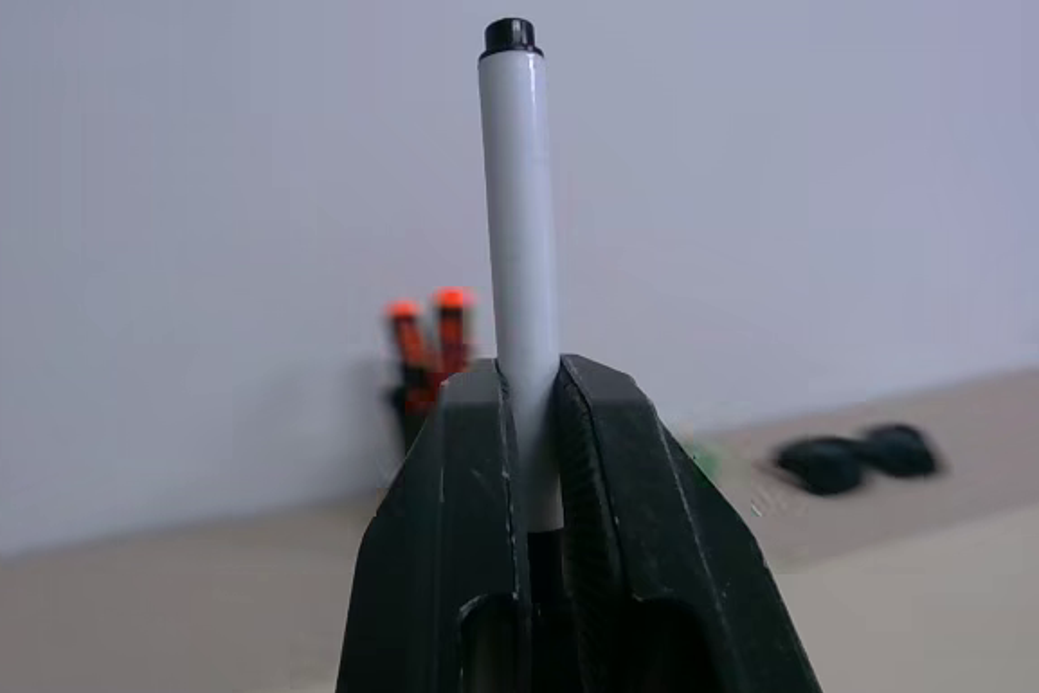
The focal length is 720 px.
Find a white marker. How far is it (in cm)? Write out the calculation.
Pixel: (512, 71)
Edge pixels: (509, 18), (536, 532)
Span in pixels = √((536 - 509)² + (532 - 18)²) = 515 px
Real span ≈ 6.7 cm
Depth = focal length × real span / span in pixels = 720 × 6.7 / 515 = 9.4 cm
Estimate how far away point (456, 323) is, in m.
0.457
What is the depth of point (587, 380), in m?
0.085
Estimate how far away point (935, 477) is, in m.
0.566
